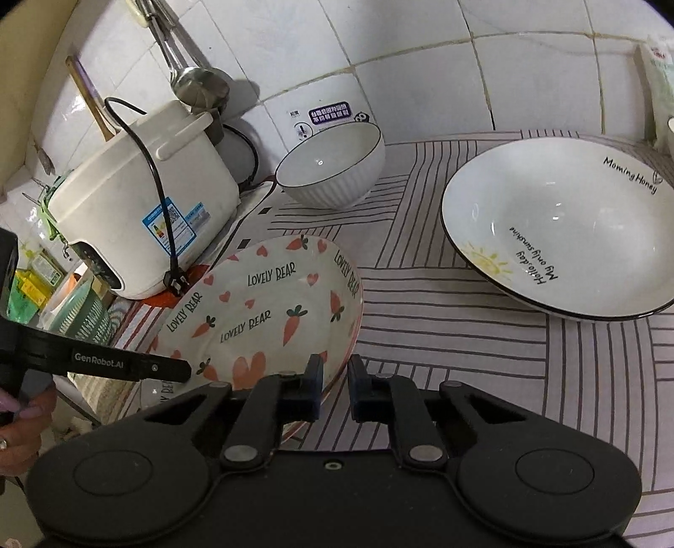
What is the distance between the camera and the point at (390, 143)? No need to be exact. Answer in a sentence.
The distance between the lens and the point at (390, 143) is 38 cm.
So how far away from us is the point at (351, 255) in this picture? No need to be exact. Answer in a sentence.
The camera sees the point at (351, 255) at a depth of 26 cm.
how far the point at (390, 143) from the point at (351, 255)
No need to be exact. Answer in a sentence.
From the point at (390, 143) to the point at (351, 255) it is 21 cm.
Okay, the point at (208, 492) versus the point at (514, 304): which one's closer to the camera? Answer in a sentence.
Looking at the point at (208, 492) and the point at (514, 304), what sits nearer the lens is the point at (208, 492).
Judge whether the point at (513, 480) lies more than 2.4 cm away from the camera.
Yes.
